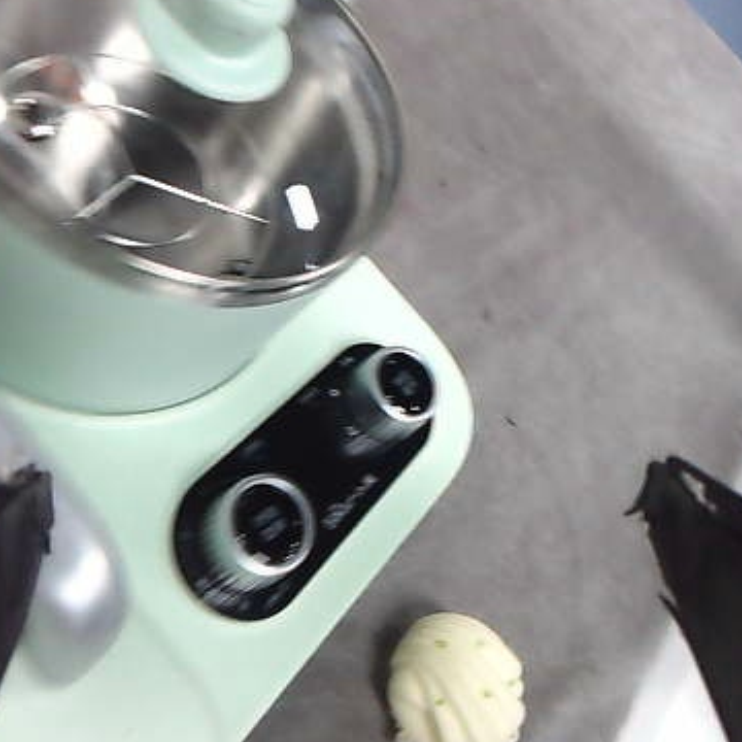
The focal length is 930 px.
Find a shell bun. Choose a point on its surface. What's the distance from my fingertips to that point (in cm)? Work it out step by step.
Where the fingertips would meet: pixel (358, 491), depth ≈ 12.3 cm
Shell bun: pixel (454, 683), depth ≈ 35.5 cm
Ahead = object depth - fingertip depth = 35.5 - 12.3 = 23.2 cm
Right of the fingertips ≈ 3.8 cm
Down from the fingertips ≈ 12.8 cm
Straight-line distance = sqrt(ahead^2 + right^2 + down^2) = sqrt(23.2^2 + 3.8^2 + 12.8^2) = 26.8 cm
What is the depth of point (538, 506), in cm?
46.9
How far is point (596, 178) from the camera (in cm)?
64.3
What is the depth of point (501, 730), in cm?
35.4
